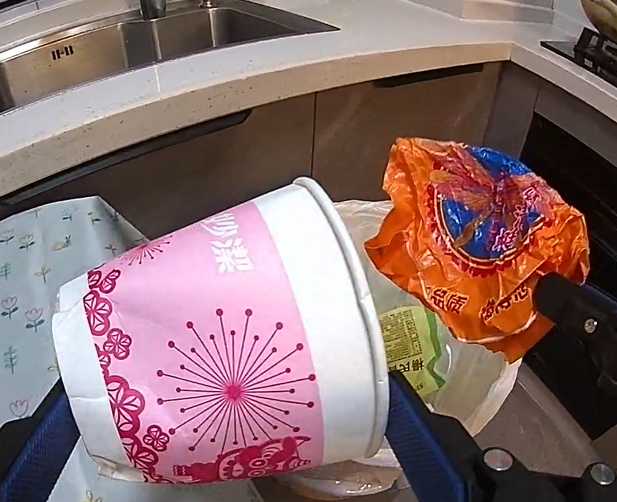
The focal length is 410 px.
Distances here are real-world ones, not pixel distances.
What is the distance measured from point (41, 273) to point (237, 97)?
0.904ft

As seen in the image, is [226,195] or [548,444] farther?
[548,444]

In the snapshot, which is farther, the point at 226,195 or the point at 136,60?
the point at 136,60

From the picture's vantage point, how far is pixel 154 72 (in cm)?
42.7

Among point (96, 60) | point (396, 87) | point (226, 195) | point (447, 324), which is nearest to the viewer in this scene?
point (447, 324)

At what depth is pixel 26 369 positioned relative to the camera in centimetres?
22.5

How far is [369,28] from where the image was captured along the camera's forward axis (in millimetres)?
608

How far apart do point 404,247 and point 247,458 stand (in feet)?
0.42

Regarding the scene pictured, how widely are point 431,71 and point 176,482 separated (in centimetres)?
65.9

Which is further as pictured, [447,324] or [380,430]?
[447,324]

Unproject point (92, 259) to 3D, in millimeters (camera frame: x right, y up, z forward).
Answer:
(-173, -6, 302)

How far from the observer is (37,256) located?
0.30 metres

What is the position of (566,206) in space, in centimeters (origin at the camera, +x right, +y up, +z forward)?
(12.5, 2.1, 17.0)

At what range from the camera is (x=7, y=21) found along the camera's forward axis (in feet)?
1.96

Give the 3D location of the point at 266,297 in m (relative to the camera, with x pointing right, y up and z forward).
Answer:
(-0.010, -0.011, 0.101)

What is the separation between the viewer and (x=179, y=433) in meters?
0.09

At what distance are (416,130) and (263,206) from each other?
0.65 metres

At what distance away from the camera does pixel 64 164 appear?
13.69 inches

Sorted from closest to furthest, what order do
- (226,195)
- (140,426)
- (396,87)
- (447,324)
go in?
(140,426)
(447,324)
(226,195)
(396,87)

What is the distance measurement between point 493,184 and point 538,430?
1.08 metres

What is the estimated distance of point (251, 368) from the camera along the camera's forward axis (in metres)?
0.10

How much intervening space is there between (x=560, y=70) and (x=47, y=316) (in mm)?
883

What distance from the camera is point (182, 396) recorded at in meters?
0.09
